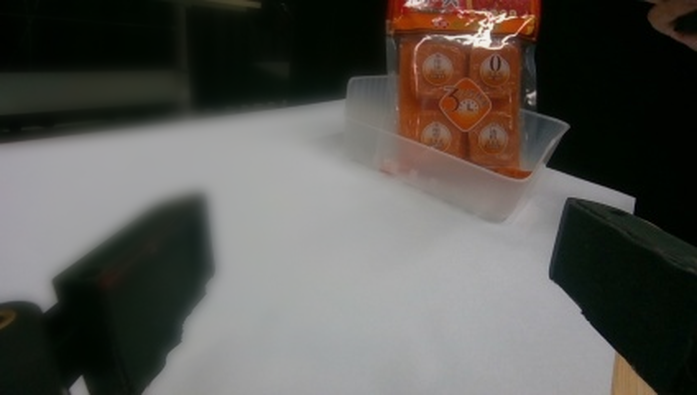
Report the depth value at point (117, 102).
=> 158.9cm.
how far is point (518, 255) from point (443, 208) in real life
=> 8.7cm.
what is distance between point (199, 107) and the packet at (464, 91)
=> 237.0cm.
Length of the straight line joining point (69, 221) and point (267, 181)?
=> 16.2cm.
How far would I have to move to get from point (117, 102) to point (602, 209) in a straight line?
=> 191.1cm.
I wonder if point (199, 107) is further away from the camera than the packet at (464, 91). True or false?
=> True.
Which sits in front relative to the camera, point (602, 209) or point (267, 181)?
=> Point (602, 209).
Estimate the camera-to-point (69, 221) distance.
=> 25.8cm.
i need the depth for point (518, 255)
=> 31.7cm.
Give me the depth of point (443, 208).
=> 37.3cm.
